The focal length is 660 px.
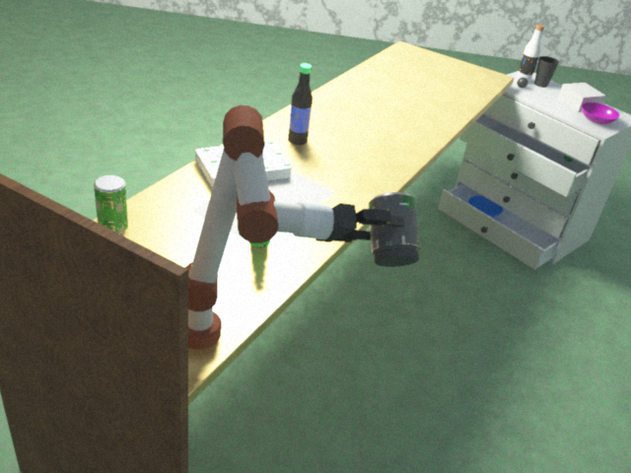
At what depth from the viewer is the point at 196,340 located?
1.23m

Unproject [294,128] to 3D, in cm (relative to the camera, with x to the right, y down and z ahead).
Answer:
(-6.1, -31.0, 191.0)

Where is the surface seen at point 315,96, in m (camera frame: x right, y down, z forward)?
(0.002, -0.470, 2.225)

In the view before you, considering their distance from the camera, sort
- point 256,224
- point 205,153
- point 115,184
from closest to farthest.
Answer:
point 256,224 → point 115,184 → point 205,153

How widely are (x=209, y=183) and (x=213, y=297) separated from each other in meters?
0.59

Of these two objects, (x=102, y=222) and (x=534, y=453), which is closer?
(x=102, y=222)

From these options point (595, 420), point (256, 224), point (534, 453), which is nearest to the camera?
point (256, 224)

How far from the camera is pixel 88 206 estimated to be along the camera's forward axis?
2.63 meters

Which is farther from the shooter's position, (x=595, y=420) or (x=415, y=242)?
(x=595, y=420)

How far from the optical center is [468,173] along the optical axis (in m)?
2.83

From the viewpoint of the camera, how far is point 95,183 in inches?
56.80

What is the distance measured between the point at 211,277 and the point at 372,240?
11.43 inches

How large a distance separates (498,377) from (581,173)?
831 mm

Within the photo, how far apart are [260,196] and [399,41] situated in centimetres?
192.3

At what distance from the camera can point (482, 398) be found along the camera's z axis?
2.05 meters

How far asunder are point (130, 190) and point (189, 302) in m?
1.68

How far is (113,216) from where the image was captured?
146.7cm

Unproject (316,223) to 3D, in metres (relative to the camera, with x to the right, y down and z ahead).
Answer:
(0.002, -0.022, 1.076)

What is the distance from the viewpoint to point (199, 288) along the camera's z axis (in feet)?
3.83

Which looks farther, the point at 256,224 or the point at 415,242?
the point at 415,242

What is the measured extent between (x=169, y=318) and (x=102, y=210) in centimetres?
52.8

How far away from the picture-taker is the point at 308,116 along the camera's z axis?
1894 millimetres

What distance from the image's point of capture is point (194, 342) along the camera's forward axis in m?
1.24
